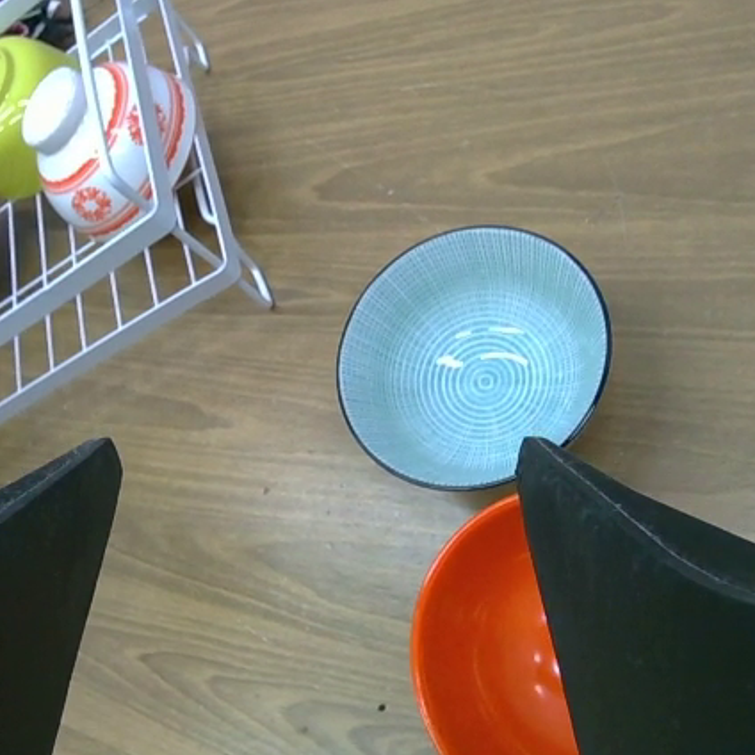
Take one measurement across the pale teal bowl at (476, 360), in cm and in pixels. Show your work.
Actual size ≈ 11.2 cm
Edges: (355, 437), (592, 276)
Size in the image = √((592 - 355)² + (437 - 276)²) = 287 px
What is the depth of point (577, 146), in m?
0.35
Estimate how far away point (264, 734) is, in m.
0.32
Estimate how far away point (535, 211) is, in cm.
35.3
